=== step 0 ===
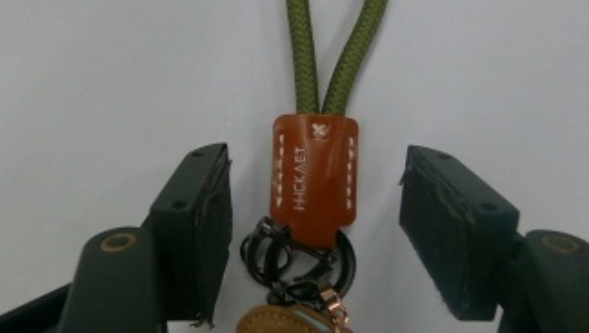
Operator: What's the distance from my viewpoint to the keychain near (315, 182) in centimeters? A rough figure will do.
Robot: 11
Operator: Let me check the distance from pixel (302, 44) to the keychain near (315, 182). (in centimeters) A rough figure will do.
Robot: 4
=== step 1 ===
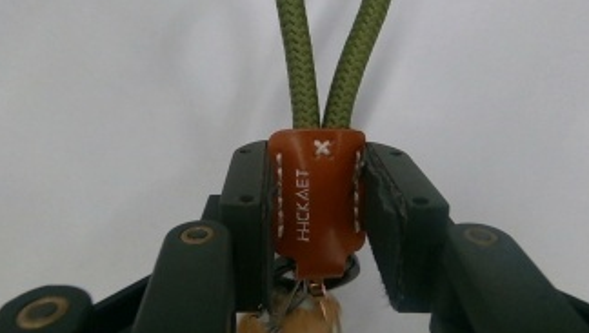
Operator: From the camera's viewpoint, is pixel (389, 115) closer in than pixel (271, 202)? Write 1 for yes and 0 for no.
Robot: 0
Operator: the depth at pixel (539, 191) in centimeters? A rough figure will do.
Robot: 15
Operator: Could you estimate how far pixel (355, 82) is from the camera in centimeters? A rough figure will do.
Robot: 10
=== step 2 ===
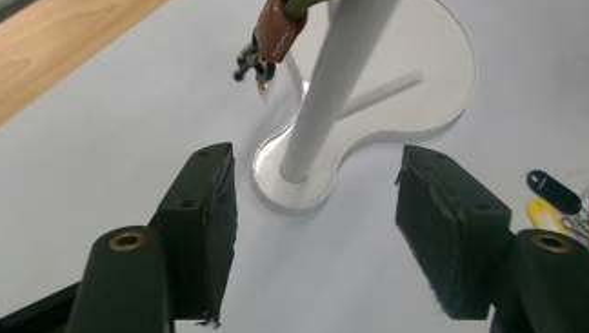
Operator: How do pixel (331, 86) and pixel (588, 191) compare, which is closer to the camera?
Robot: pixel (331, 86)
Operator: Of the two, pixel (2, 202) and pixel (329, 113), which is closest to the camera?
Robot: pixel (329, 113)
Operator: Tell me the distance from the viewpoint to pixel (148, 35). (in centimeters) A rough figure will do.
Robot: 31
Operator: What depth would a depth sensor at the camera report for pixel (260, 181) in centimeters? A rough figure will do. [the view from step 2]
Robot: 27
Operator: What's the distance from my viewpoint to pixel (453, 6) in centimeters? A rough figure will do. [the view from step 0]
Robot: 13
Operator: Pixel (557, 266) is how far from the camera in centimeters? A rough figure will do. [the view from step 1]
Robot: 15
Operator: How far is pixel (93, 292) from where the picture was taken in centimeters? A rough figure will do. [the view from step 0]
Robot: 6
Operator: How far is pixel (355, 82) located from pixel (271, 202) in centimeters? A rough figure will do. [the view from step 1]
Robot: 4
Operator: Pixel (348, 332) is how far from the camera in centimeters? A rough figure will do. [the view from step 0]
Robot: 12
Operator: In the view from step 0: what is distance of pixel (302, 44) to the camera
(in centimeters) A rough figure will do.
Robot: 12
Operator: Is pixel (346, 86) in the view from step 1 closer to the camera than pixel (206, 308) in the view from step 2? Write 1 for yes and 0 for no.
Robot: 0
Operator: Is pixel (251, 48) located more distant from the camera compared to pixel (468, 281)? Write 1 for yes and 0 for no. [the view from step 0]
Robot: 1
